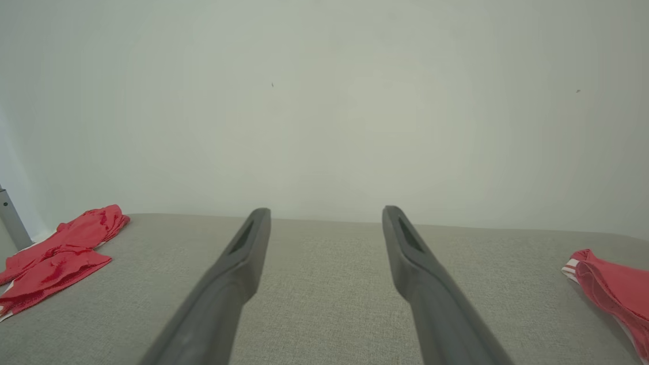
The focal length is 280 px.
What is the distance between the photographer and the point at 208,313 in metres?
0.067

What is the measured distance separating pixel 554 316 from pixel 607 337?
41 mm

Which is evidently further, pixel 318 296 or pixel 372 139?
pixel 372 139

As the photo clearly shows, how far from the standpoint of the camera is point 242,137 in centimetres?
66.9

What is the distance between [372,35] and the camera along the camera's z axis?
536 mm

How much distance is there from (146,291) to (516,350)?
0.394 m

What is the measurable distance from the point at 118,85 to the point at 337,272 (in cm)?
73.8

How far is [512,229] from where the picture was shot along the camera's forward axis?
417mm

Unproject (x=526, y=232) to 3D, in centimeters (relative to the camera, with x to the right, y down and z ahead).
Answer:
(30.4, 7.5, 40.4)

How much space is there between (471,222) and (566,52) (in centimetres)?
33.3

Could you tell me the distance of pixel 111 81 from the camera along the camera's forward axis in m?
0.730

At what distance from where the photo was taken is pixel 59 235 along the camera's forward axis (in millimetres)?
511

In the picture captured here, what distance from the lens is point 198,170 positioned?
732mm

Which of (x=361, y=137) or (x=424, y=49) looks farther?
(x=361, y=137)

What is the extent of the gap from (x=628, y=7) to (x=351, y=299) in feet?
2.010

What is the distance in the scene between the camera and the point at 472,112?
52.1cm

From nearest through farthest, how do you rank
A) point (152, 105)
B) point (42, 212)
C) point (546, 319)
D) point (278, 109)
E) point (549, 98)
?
point (546, 319) < point (549, 98) < point (278, 109) < point (152, 105) < point (42, 212)

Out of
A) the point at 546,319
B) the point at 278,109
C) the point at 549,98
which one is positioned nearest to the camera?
the point at 546,319

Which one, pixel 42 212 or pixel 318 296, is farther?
pixel 42 212

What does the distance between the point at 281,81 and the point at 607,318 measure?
613mm

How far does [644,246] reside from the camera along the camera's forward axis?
1.135 feet

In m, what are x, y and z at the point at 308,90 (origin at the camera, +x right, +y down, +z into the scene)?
(-0.030, -0.186, 0.596)

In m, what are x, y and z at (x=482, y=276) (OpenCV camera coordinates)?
(0.181, 0.107, 0.306)
